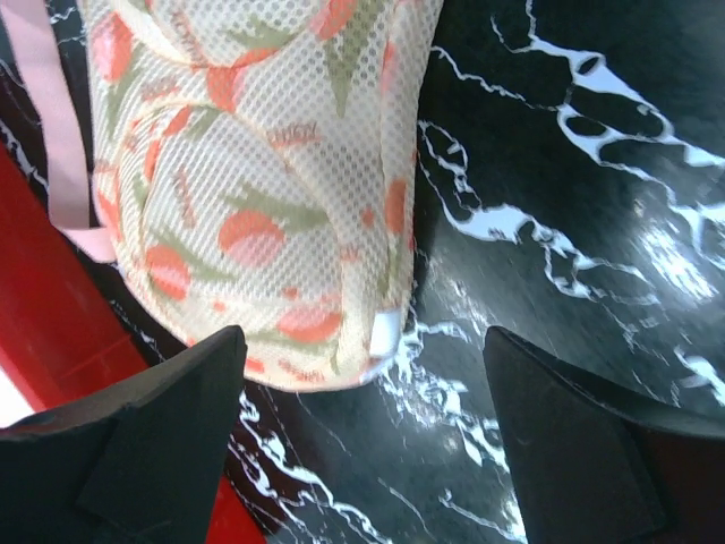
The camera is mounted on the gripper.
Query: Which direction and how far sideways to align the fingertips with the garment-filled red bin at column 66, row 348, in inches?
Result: left by 7
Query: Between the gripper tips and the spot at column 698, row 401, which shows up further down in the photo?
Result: the spot at column 698, row 401
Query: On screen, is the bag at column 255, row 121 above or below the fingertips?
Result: above
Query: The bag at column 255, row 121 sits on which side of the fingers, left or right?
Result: left
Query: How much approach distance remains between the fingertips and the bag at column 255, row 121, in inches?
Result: 3
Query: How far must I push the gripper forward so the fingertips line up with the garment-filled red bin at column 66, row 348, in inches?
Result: 2
